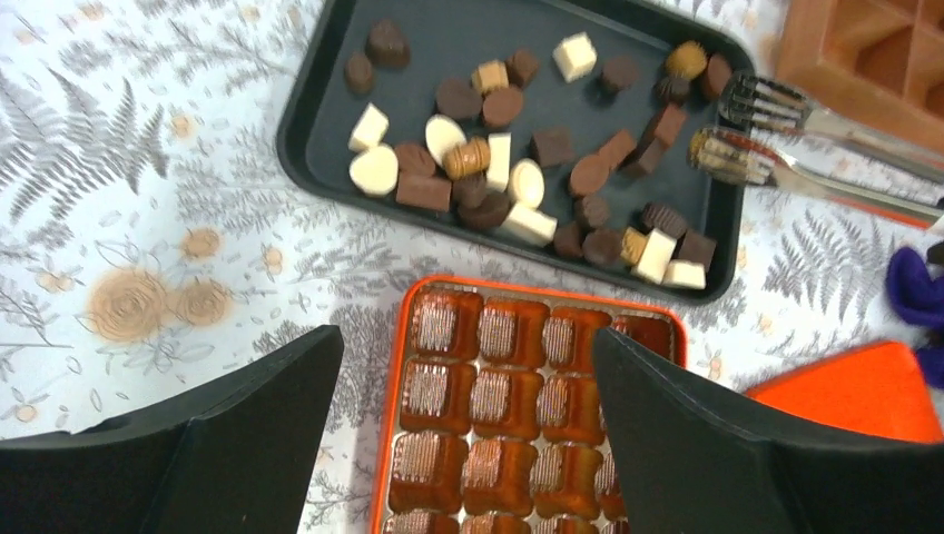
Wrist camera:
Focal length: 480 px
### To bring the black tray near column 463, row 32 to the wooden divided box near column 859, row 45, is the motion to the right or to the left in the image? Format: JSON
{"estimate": "right"}

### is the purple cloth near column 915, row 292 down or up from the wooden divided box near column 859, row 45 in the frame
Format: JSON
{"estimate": "down"}

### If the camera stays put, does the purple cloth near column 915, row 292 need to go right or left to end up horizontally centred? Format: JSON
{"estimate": "left"}

